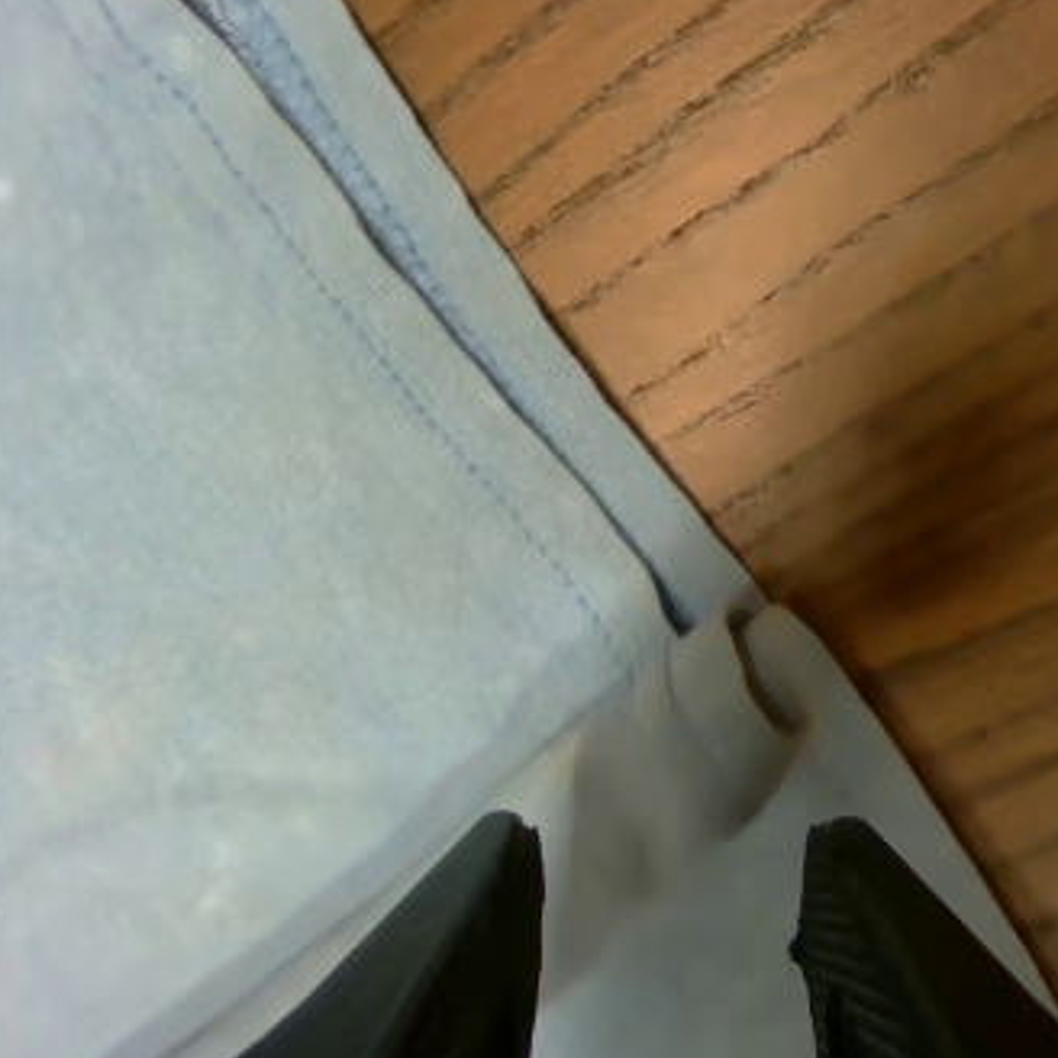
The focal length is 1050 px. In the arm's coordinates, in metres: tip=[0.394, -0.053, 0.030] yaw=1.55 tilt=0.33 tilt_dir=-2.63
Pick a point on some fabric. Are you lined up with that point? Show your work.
Fabric: pixel (179, 543)
Spot straight below the gripper: (715, 735)
Offset right in the image ≈ -0.075 m
Offset up in the image ≈ 0.019 m
Image right, in the arm's axes = (cos(yaw), sin(yaw)) = (cos(1.55), sin(1.55)) = (0.021, 1.000)
Image up, in the arm's axes = (-sin(yaw), cos(yaw)) = (-1.000, 0.021)
Move = offset right × image right + offset up × image up = -0.075 × (0.021, 1.000) + 0.019 × (-1.000, 0.021) = (-0.021, -0.075) m
Target = tip + move = (0.394, -0.053) + (-0.021, -0.075) = (0.373, -0.128) m
Length of the move = √((-0.021)² + (-0.075)²) = 0.078 m
Lined up (within 0.02 m)? 0.078 ≥ 0.02, so no
